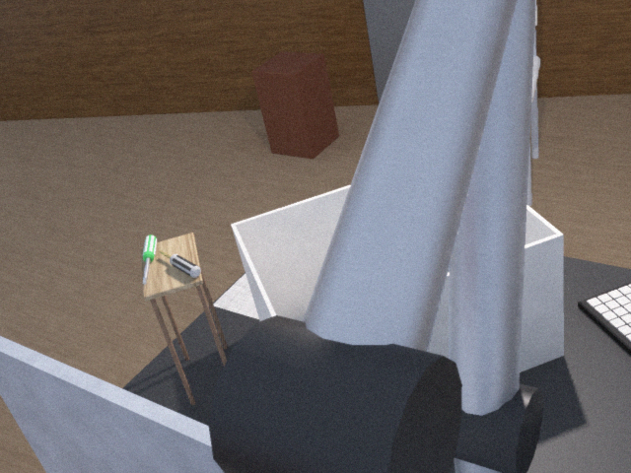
From the camera, how far is the spot at pixel (x=94, y=317) in millimetres? Format: JSON
=> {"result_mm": 2830}
Which one is closer to the lens, the spot at pixel (x=187, y=354) or the screwdriver located at (x=183, y=264), in this image? Format: JSON
=> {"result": "screwdriver located at (x=183, y=264)"}
I'd like to know which is nearer the camera: the spot at pixel (x=165, y=344) or the spot at pixel (x=457, y=143). Format: JSON
=> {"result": "spot at pixel (x=457, y=143)"}
I need to know which is nearer the camera, the spot at pixel (x=458, y=385) or the spot at pixel (x=500, y=410). Format: JSON
=> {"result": "spot at pixel (x=458, y=385)"}
Please tell me the depth of the spot at pixel (x=376, y=305) as seen from the camera. Answer in millimetres. Format: JSON
=> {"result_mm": 398}
